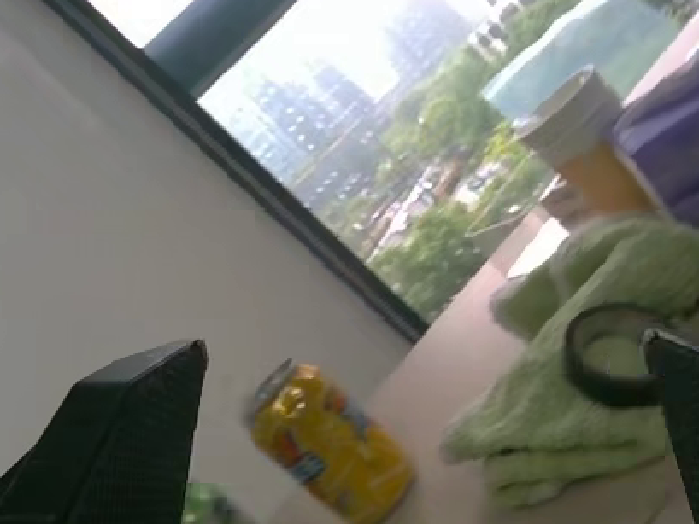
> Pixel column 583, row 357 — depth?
about 29.2 centimeters
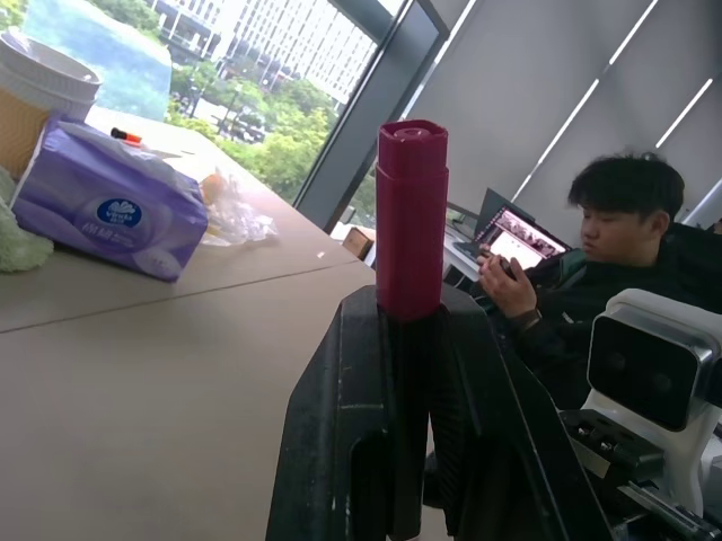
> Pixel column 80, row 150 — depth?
about 29.8 centimeters
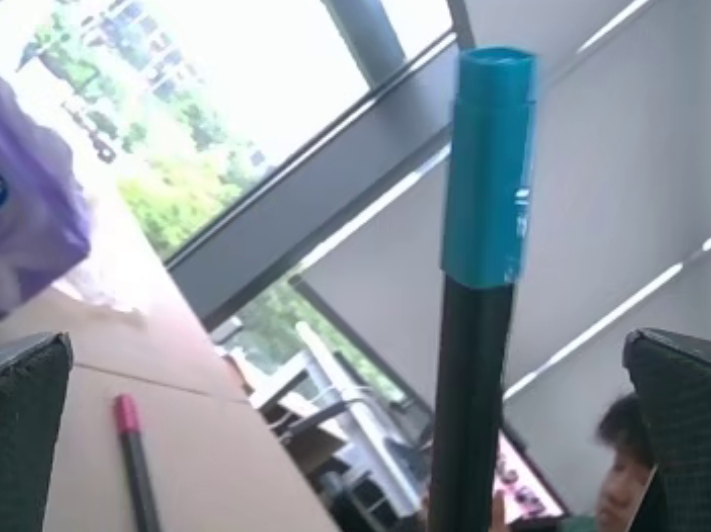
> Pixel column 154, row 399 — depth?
about 49.5 centimeters
